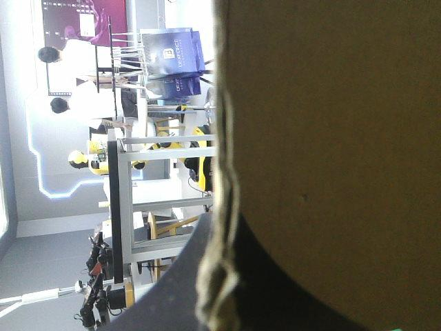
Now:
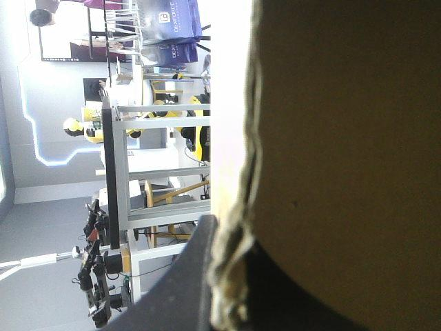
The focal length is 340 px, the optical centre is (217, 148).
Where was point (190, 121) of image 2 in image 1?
[193, 151]
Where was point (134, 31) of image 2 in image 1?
[139, 66]
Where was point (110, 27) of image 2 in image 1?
[116, 63]
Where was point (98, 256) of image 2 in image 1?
[101, 291]
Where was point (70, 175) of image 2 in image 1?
[73, 207]
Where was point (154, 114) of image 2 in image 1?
[158, 146]
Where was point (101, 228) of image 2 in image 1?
[104, 262]
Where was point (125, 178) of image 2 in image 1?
[130, 209]
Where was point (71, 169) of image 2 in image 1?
[74, 202]
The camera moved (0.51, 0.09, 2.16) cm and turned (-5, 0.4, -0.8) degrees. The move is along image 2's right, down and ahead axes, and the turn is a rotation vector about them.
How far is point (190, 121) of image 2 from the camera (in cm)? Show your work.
Same point in image 1: (193, 151)
Lens distortion: small
Corrected for the turn = (193, 151) rotated by (5, -0.4, 0.8) degrees = (191, 121)
Parallax in x = 191 - 190 = 1 px, too small to triangulate
Estimated depth ≈ 198.9 cm
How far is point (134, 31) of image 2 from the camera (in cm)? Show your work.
Same point in image 1: (139, 66)
Lens distortion: small
Corrected for the turn = (139, 66) rotated by (5, -0.4, 0.8) degrees = (136, 33)
Parallax in x = 136 - 134 = 2 px, too small to triangulate
Estimated depth ≈ 214.1 cm
